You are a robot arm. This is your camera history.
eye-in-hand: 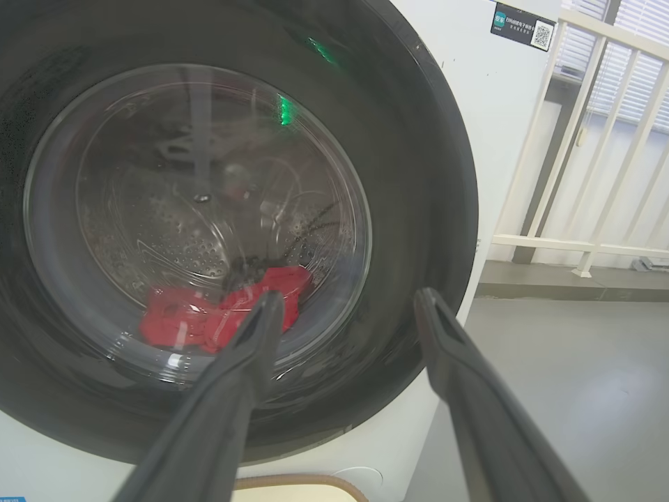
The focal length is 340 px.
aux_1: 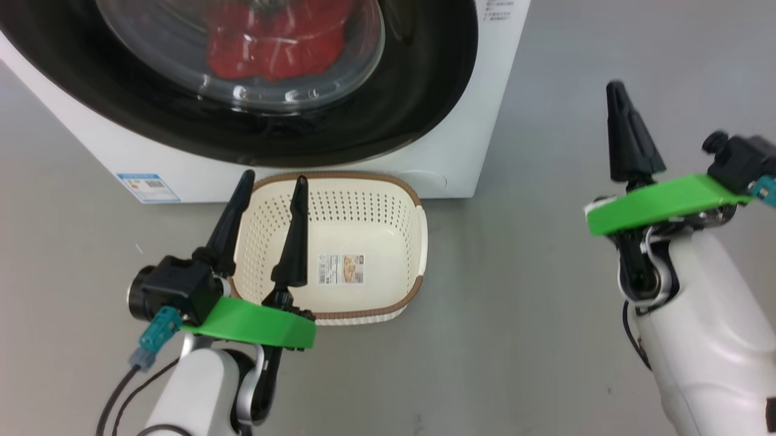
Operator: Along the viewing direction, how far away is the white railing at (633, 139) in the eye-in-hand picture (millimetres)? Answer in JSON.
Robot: {"value_mm": 1402}
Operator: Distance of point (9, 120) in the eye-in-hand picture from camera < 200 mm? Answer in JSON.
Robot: {"value": false}
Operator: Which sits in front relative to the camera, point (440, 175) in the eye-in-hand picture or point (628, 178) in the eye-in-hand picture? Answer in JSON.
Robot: {"value": "point (440, 175) in the eye-in-hand picture"}
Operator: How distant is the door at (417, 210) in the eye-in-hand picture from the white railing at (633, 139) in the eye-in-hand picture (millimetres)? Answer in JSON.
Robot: {"value_mm": 1727}
